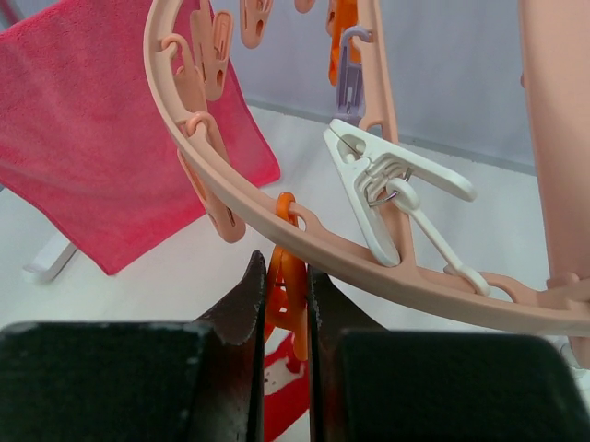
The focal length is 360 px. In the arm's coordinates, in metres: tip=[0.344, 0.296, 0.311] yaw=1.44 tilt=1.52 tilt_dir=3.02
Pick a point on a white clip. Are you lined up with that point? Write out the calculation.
White clip: at (367, 161)
Going straight down, the gripper lands at: (289, 264)
Offset right in the image ≈ 0.028 m
Offset up in the image ≈ 0.006 m
Image right, in the arm's axes = (cos(yaw), sin(yaw)) = (cos(1.44), sin(1.44)) = (0.130, 0.991)
Image up, in the arm's axes = (-sin(yaw), cos(yaw)) = (-0.991, 0.130)
Move = offset right · image right + offset up · image up = 0.028 · (0.130, 0.991) + 0.006 · (-0.991, 0.130) = (-0.002, 0.029) m
New position = tip + move = (0.344, 0.296) + (-0.002, 0.029) = (0.342, 0.325) m
Length of the move = √((-0.002)² + 0.029²) = 0.029 m
Lined up (within 0.02 m)? 0.029 ≥ 0.02, so no
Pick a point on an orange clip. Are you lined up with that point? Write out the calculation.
Orange clip: at (288, 271)
Going straight down, the gripper lands at: (289, 264)
Offset right in the image ≈ 0.002 m
Offset up in the image ≈ -0.016 m
Image right, in the arm's axes = (cos(yaw), sin(yaw)) = (cos(1.44), sin(1.44)) = (0.130, 0.991)
Image up, in the arm's axes = (-sin(yaw), cos(yaw)) = (-0.991, 0.130)
Move = offset right · image right + offset up · image up = 0.002 · (0.130, 0.991) + (-0.016) · (-0.991, 0.130) = (0.016, 0.000) m
New position = tip + move = (0.344, 0.296) + (0.016, 0.000) = (0.360, 0.296) m
Length of the move = √(0.016² + 0.000²) = 0.016 m
Lined up (within 0.02 m)? 0.016 < 0.02, so yes
